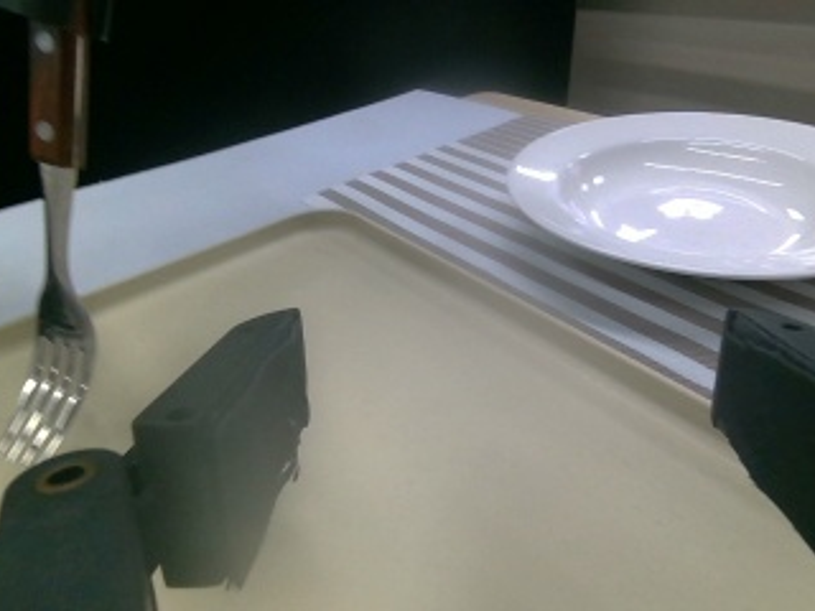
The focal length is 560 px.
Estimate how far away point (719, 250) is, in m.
0.292
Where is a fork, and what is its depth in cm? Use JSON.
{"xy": [57, 133], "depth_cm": 16.9}
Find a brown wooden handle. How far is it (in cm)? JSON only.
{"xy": [57, 42], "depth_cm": 16.4}
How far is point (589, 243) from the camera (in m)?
0.252
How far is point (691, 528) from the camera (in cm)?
16.8
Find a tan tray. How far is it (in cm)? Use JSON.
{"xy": [523, 482], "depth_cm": 18.7}
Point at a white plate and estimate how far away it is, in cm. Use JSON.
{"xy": [716, 197], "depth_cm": 33.9}
